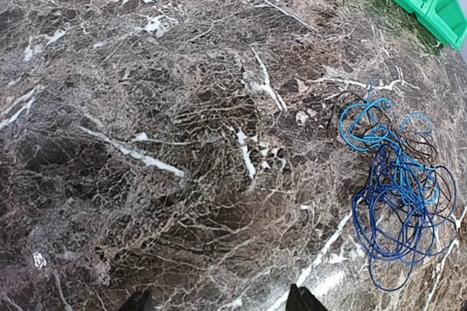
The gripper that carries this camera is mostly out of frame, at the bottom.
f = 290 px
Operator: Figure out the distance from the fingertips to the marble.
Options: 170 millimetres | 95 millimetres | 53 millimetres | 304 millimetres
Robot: 170 millimetres
